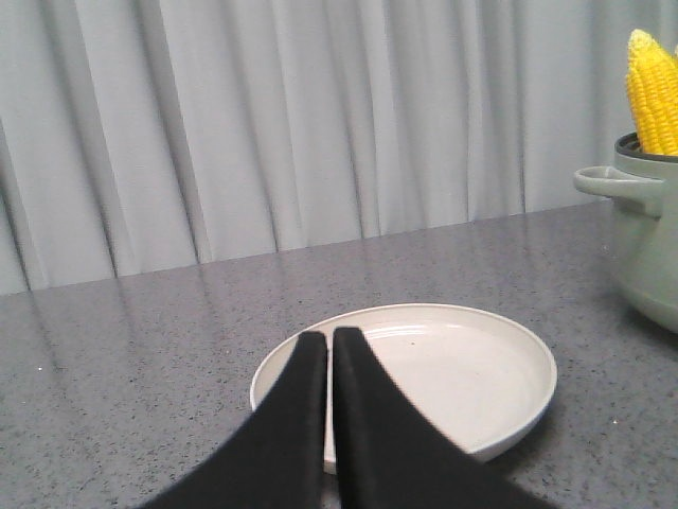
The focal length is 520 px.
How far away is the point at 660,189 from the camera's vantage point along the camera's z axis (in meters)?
0.338

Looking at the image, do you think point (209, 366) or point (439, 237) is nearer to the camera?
point (209, 366)

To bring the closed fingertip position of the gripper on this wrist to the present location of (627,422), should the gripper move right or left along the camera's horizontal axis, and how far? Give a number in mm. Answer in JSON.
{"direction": "right", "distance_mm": 174}

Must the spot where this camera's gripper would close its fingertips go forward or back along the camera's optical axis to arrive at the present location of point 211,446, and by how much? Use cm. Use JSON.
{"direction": "forward", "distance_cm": 22.6}

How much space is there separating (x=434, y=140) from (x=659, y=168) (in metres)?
0.443

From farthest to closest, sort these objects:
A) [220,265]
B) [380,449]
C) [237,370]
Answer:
[220,265]
[237,370]
[380,449]

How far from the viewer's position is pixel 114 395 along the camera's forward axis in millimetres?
437

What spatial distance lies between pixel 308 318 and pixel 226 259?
30.2 centimetres

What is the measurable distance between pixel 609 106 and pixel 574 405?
579mm

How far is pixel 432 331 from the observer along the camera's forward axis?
1.390ft

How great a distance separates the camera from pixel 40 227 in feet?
2.515

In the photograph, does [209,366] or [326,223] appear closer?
[209,366]

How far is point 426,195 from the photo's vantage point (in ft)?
2.579

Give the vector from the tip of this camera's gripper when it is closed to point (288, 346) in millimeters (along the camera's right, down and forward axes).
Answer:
(-30, 58, 289)

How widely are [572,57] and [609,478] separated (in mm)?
614

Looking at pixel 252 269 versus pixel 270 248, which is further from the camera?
pixel 270 248

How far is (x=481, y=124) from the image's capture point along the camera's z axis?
736mm

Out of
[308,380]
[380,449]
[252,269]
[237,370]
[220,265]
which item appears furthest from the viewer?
[220,265]

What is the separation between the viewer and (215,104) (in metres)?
0.731

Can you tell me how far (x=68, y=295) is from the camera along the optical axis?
73.6 cm

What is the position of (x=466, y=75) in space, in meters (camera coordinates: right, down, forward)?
(0.193, -0.219, 0.728)

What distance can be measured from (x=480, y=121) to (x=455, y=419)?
0.514m

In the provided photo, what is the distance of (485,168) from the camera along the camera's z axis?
758mm

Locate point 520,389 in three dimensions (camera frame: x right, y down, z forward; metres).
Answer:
(0.122, 0.098, 0.332)

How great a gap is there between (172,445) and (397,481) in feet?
1.094

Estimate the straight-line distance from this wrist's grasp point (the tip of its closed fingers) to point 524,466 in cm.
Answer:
21.7

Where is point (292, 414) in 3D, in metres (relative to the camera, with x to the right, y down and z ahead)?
(-0.005, 0.028, 0.081)
